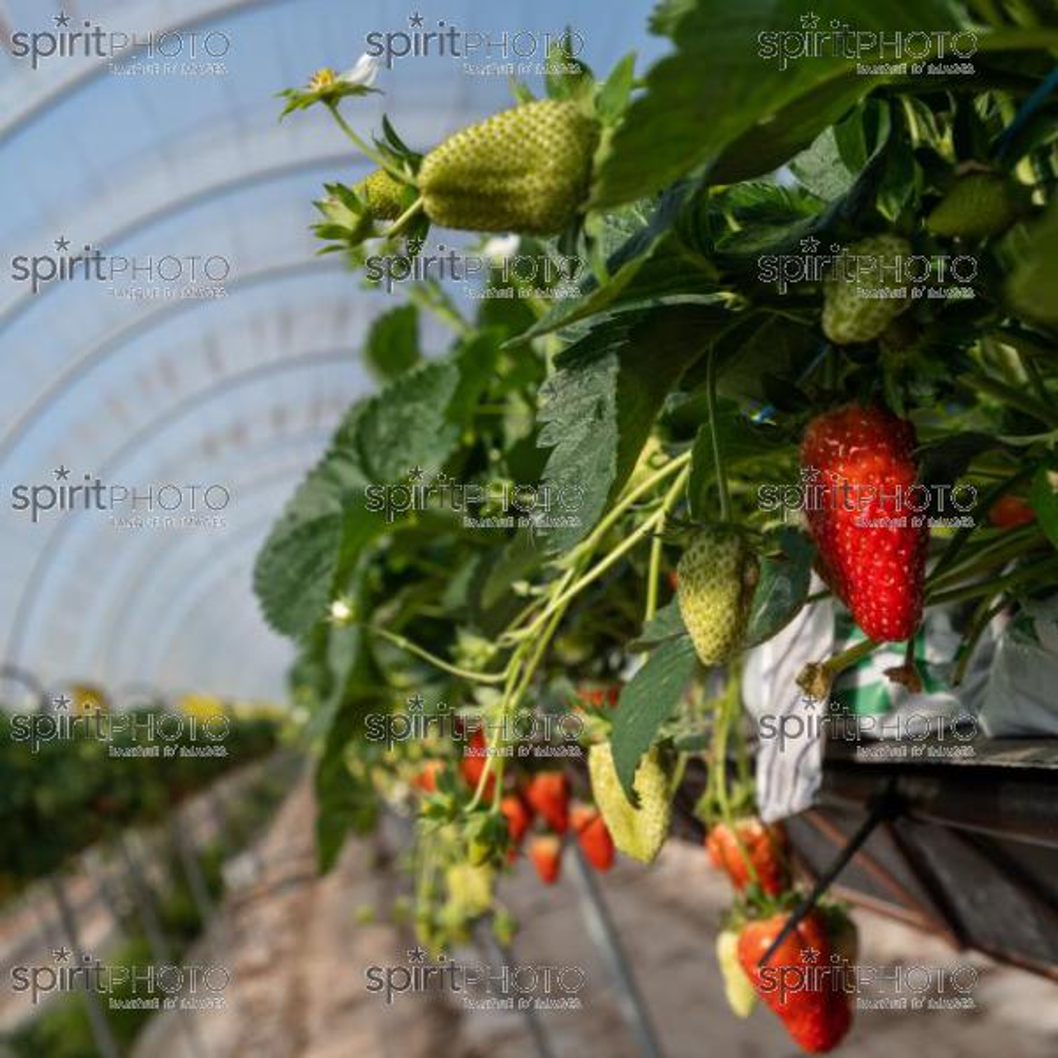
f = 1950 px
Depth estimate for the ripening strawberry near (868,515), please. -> 432 mm
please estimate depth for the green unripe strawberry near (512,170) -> 370 mm
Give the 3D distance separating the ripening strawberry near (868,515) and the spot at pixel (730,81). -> 129 mm
